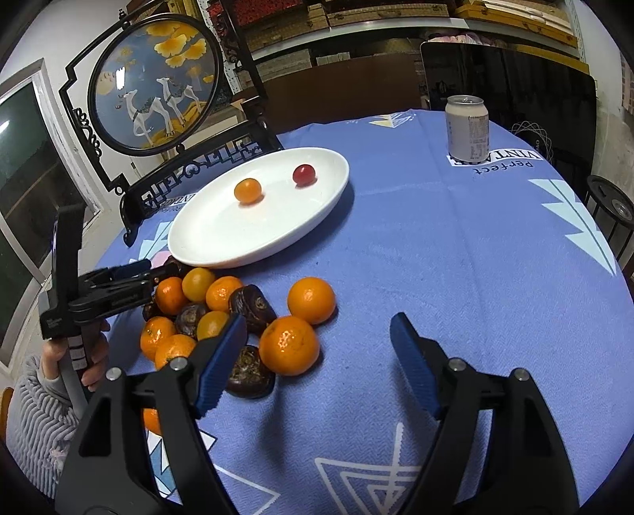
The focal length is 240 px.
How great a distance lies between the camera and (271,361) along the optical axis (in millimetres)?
140

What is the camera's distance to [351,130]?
0.460 meters

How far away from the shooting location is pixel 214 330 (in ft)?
0.536

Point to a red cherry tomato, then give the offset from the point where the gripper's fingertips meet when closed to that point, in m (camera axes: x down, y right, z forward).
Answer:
(304, 174), offset (-0.138, -0.018, 0.183)

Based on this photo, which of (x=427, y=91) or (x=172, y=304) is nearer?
(x=172, y=304)

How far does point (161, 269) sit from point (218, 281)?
81 millimetres

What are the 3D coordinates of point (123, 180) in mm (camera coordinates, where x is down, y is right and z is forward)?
(-157, -425, 391)

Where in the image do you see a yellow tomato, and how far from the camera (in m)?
[248,191], 0.310 m

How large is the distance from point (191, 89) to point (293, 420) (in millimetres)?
520

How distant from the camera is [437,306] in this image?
0.160 metres

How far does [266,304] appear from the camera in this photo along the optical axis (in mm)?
189

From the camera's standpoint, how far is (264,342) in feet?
0.481

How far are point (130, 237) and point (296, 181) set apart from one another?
1.258ft

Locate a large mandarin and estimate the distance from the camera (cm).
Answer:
(289, 345), 13.9 cm

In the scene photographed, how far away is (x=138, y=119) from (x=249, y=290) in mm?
450

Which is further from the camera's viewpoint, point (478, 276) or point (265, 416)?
point (478, 276)

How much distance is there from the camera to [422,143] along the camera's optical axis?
1.146ft

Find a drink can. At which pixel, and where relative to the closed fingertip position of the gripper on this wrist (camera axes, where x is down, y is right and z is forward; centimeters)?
(468, 127), offset (-19.8, 19.5, 11.2)

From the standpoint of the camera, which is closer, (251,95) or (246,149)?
(246,149)

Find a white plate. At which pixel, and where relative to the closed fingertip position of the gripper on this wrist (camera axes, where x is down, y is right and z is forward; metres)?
(238, 238), offset (-0.053, -0.097, 0.155)

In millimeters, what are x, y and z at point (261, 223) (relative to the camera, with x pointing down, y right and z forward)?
(-35, -68, 293)

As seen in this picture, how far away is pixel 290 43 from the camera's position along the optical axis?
0.792 meters
